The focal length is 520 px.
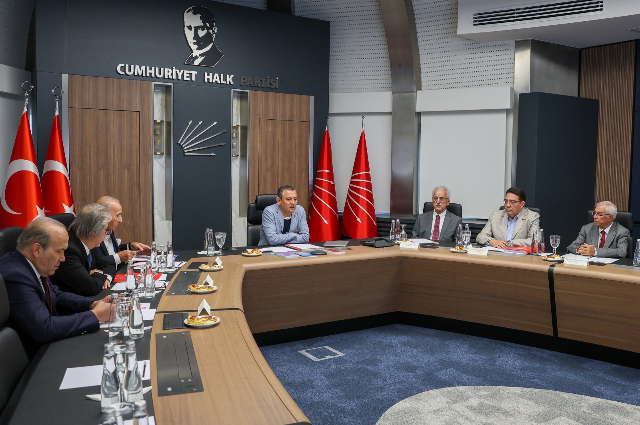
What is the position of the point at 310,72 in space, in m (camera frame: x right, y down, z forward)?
(-0.12, -1.78, 6.57)

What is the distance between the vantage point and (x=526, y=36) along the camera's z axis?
5832 millimetres

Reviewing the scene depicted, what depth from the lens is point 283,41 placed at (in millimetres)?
6348

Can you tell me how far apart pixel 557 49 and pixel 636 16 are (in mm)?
1216

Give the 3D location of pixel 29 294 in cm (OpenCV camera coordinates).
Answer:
(-119, 34, 211)

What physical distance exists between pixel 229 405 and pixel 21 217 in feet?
14.0

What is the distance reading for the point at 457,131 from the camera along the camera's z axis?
6520 mm

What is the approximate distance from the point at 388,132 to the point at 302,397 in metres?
4.51

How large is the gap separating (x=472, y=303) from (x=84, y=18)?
4.68 meters

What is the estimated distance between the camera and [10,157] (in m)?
5.36

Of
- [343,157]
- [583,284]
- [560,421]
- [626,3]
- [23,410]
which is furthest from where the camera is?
[343,157]

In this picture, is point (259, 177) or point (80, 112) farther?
point (259, 177)

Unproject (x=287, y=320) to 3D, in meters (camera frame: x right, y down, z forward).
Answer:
(-0.26, 0.86, 4.09)

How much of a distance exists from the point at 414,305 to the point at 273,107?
3.07 metres

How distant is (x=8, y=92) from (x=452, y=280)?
468 centimetres

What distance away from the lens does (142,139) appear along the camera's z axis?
5.65 m

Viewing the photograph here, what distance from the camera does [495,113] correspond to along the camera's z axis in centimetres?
625

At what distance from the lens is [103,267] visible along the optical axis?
3.40m

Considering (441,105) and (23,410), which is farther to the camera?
(441,105)

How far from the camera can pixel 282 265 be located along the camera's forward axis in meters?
3.86

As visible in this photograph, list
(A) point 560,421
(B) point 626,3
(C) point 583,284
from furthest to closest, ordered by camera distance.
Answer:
(B) point 626,3, (C) point 583,284, (A) point 560,421

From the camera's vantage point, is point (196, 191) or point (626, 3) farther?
point (196, 191)

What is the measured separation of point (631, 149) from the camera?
20.2ft
